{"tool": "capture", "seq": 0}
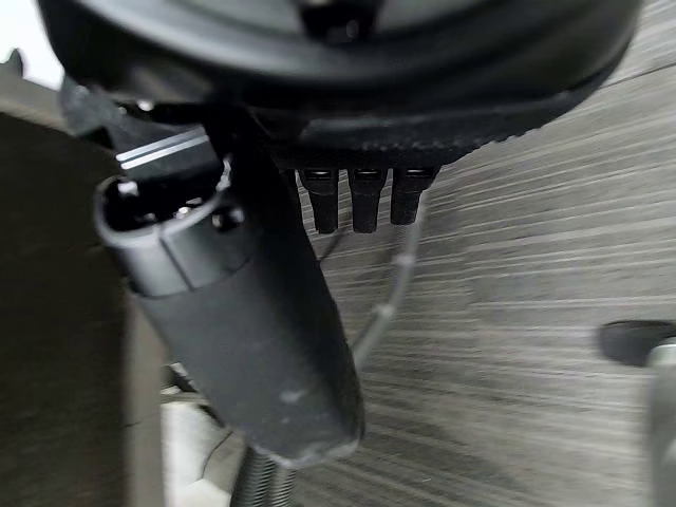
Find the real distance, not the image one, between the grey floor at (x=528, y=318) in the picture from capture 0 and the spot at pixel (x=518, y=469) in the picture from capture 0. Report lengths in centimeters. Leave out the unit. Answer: 27.6
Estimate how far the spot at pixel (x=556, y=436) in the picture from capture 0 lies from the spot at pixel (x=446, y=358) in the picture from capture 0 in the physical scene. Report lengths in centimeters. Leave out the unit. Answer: 21.9
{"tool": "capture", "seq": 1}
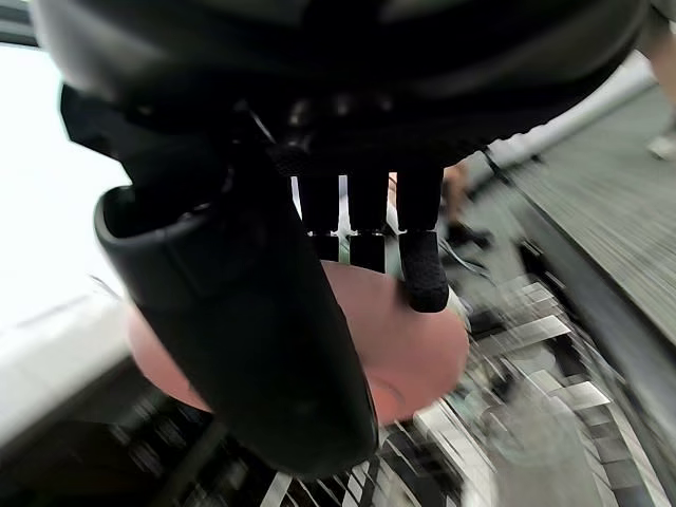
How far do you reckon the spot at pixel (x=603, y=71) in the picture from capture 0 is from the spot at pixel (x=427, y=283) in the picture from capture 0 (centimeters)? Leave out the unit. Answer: 67.4
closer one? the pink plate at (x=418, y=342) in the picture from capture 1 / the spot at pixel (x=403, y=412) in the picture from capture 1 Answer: pink plate at (x=418, y=342) in the picture from capture 1
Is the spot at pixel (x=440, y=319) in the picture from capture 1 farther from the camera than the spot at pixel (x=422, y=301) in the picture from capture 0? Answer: no
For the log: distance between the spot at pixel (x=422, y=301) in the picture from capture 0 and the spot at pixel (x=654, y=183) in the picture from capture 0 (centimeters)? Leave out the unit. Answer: 43.3
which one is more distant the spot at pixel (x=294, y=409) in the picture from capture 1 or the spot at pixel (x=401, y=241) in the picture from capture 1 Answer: spot at pixel (x=401, y=241) in the picture from capture 1
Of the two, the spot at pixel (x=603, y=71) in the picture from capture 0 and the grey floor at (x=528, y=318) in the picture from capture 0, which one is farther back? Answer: grey floor at (x=528, y=318) in the picture from capture 0
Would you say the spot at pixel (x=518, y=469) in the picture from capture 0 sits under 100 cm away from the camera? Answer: yes
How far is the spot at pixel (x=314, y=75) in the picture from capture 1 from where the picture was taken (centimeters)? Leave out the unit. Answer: 4.6
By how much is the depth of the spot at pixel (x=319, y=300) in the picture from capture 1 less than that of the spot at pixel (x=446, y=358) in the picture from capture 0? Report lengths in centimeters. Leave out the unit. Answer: 59.9
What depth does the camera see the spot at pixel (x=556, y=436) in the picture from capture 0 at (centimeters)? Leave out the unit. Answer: 54.3
